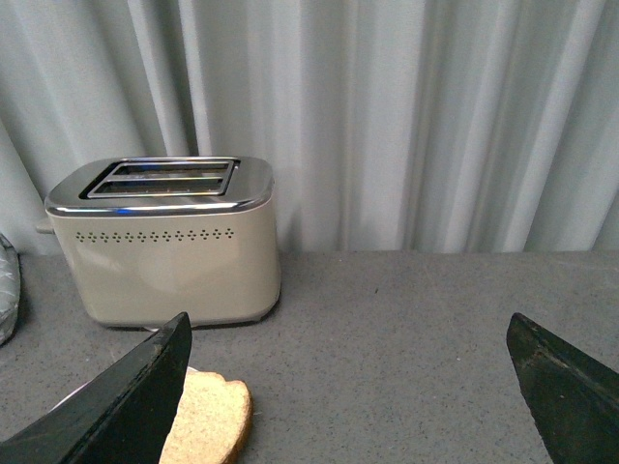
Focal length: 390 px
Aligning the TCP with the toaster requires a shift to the left.
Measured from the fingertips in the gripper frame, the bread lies 10 centimeters left, 25 centimeters down and 14 centimeters forward.
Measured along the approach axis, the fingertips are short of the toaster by 28 centimeters.
